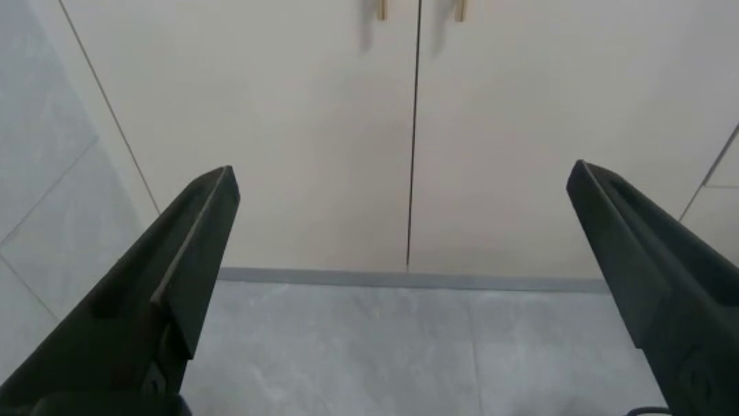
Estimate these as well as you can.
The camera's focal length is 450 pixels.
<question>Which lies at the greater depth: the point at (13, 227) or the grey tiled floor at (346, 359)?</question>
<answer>grey tiled floor at (346, 359)</answer>
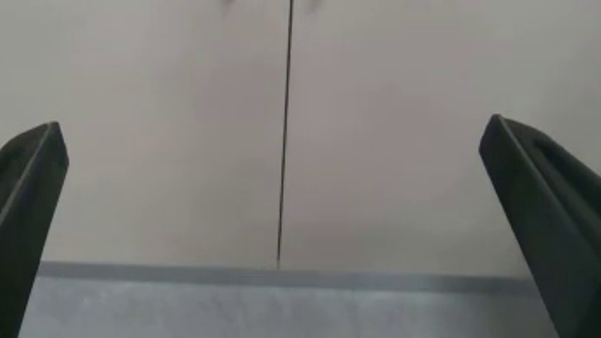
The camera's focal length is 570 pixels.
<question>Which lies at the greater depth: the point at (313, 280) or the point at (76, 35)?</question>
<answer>point at (313, 280)</answer>
